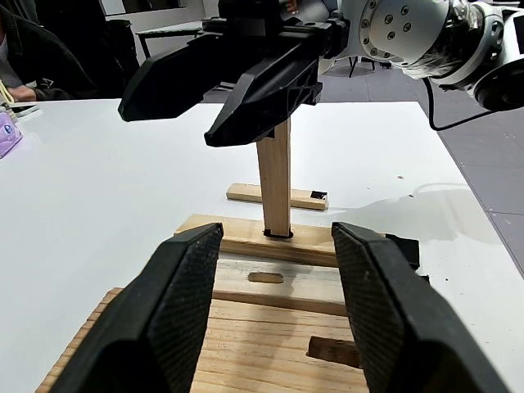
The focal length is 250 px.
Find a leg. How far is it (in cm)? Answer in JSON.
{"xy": [272, 149], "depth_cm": 18.7}
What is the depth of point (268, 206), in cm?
22.6
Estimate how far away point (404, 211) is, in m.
0.298
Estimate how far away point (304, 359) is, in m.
0.161
